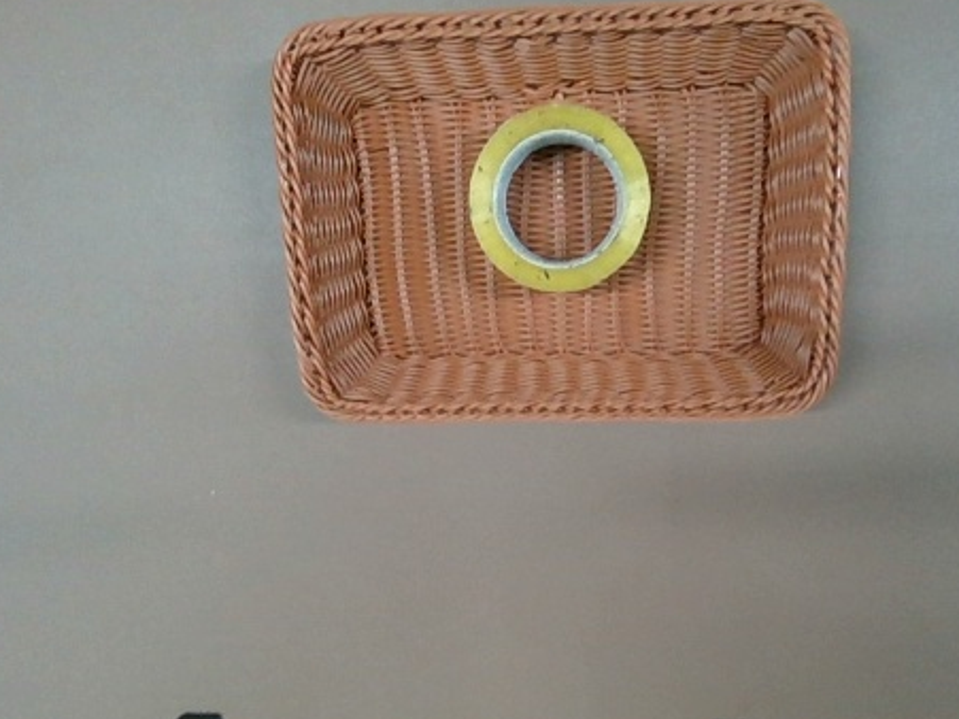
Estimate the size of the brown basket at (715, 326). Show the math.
Actual span ≈ 34.6 cm
Edge pixels: (283, 208), (845, 208)
Span in pixels = 845 − 283 = 562 px
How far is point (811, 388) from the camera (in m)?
0.518
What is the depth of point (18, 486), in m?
0.644
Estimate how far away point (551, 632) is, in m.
0.639
